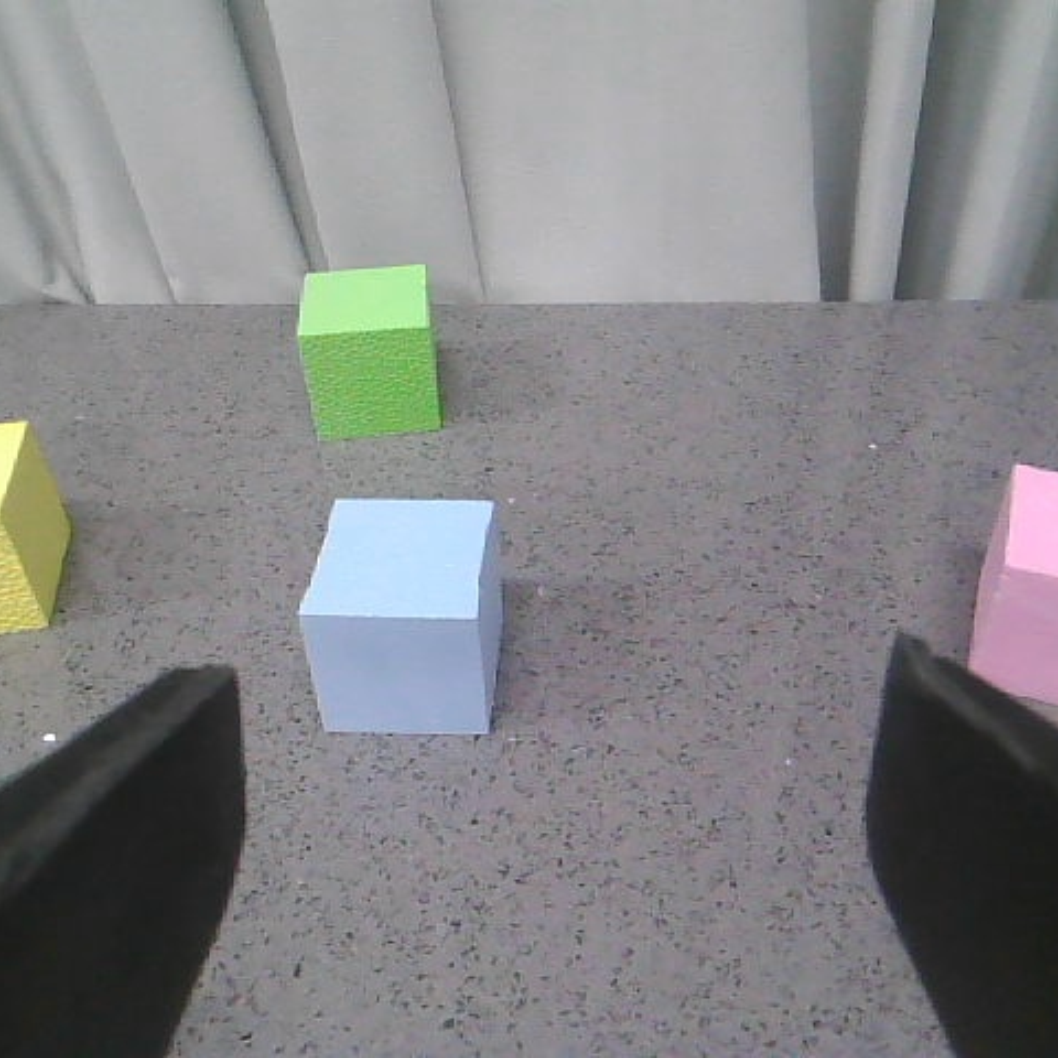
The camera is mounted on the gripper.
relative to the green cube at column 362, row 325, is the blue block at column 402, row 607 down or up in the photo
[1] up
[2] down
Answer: [2] down
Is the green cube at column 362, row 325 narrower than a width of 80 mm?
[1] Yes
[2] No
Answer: [1] Yes
